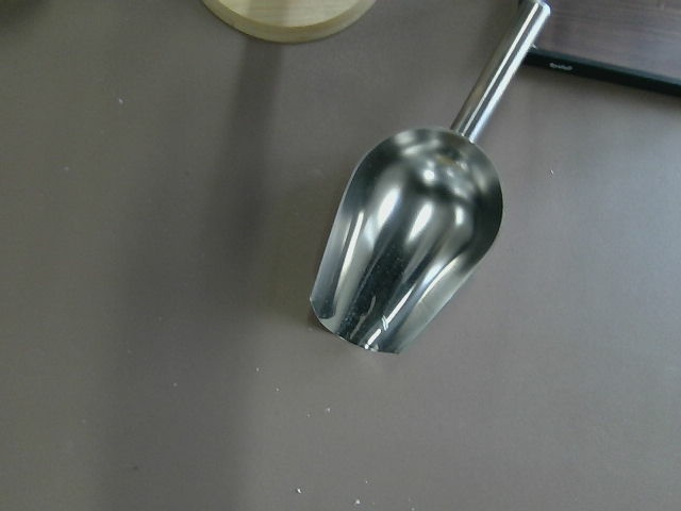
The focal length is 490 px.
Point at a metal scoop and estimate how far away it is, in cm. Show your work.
Location: (417, 223)
Opposite edges: (384, 140), (501, 199)
Apparent size = √((501 − 384)² + (199 − 140)²) = 131 px
Actual size ≈ 8.0 cm
Distance from the camera = focal length × actual size ÷ apparent size = 490 × 8.0 ÷ 131 = 29.9 cm
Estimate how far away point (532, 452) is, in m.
0.34
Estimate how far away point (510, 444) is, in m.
0.34
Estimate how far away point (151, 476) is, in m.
0.32
